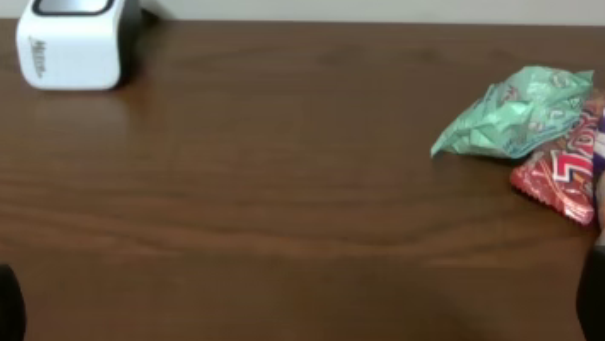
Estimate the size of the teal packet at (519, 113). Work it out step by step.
Physical size ≈ 12.0 cm
Edge pixels: (448, 151), (592, 76)
Apparent size = √((592 − 448)² + (151 − 76)²) = 162 px
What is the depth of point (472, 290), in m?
0.30
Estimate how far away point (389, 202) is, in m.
0.36
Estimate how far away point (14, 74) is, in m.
0.52
